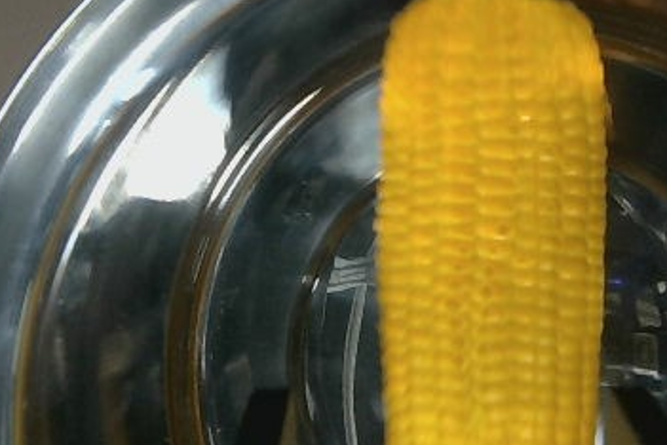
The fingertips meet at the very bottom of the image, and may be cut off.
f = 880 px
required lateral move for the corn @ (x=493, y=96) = right
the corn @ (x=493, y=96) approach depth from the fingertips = 44 mm
